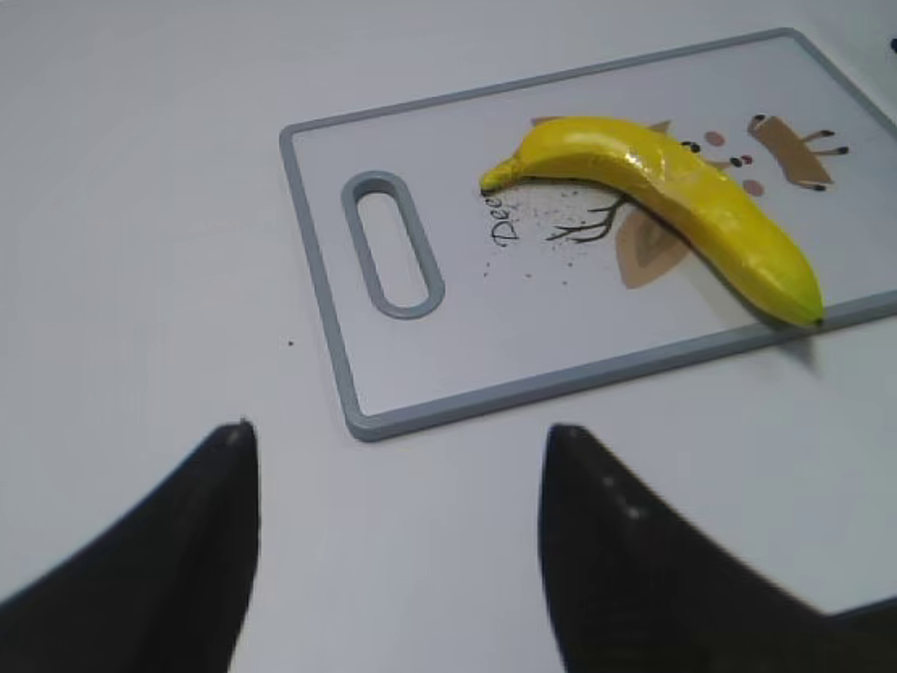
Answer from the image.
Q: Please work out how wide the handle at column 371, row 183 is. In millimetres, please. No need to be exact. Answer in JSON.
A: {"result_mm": 39}
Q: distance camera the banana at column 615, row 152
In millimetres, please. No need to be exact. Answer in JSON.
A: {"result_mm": 442}
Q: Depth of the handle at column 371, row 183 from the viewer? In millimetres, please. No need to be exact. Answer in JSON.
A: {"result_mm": 481}
